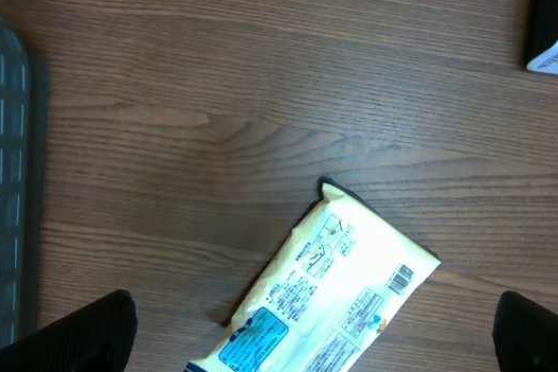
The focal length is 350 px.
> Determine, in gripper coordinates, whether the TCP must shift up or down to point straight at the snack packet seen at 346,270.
down
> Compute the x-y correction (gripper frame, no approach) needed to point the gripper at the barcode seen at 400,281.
8.3 cm right / 13.9 cm down
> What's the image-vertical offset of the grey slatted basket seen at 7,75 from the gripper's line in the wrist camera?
3.6 cm up
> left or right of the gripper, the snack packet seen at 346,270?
right
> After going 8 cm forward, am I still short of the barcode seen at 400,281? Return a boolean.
true
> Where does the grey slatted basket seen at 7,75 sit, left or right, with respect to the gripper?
left
